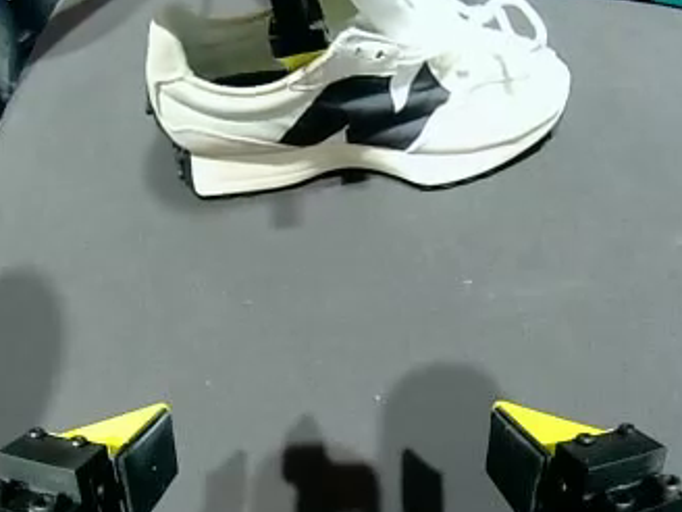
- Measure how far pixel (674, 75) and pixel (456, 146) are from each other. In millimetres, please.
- Around 313mm.
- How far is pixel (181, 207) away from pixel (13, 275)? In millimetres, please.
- Around 157mm.
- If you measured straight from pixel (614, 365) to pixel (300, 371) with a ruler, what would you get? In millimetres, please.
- Around 194mm.
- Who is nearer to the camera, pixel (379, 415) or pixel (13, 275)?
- Pixel (379, 415).
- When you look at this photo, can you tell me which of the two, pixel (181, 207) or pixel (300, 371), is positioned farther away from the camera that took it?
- Pixel (181, 207).
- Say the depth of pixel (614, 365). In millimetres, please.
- Around 231mm.
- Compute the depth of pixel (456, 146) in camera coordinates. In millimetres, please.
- Around 272mm.
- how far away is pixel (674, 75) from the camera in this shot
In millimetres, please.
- Around 340mm.
